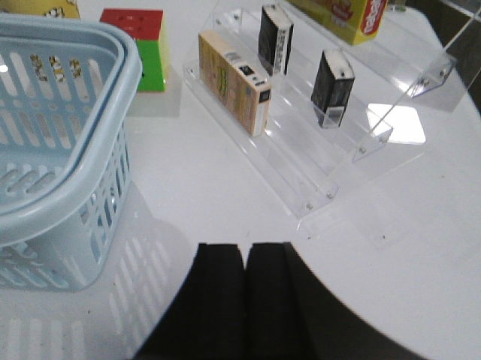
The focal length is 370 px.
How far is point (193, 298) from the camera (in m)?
0.085
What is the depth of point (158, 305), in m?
0.368
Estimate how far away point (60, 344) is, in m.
0.341
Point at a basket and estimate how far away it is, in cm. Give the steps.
Location: (71, 71)
Endpoints: (70, 19), (70, 290)
Span in the image = 290 − 19 = 271 px
Real span ≈ 25.4 cm
Depth = focal length × real span / span in the image = 370 × 25.4 / 271 = 34.7 cm
